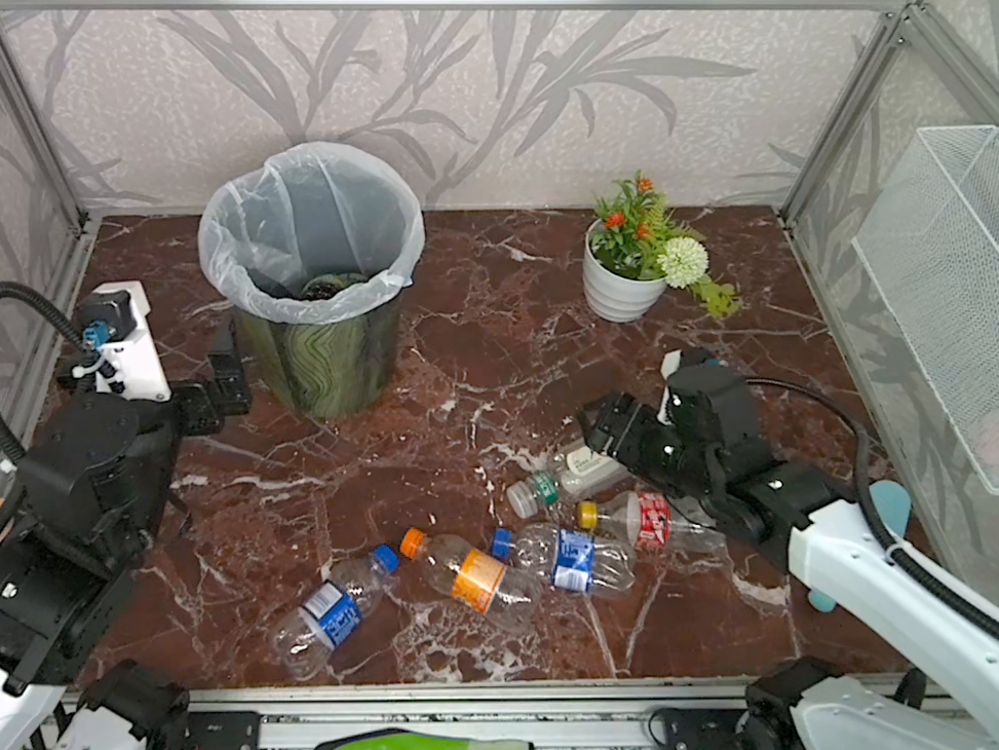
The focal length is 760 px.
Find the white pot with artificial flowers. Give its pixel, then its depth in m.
(637, 246), 0.995 m
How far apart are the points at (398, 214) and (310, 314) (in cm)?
17.5
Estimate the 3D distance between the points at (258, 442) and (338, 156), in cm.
37.9
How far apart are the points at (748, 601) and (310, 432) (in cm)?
55.0
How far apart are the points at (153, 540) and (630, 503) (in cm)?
59.5
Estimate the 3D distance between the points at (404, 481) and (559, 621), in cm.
23.7
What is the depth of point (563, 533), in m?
0.85
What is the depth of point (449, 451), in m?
0.96
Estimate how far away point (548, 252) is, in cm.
118.6
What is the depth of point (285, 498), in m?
0.93
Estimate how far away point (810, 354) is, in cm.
106.6
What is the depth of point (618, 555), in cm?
82.7
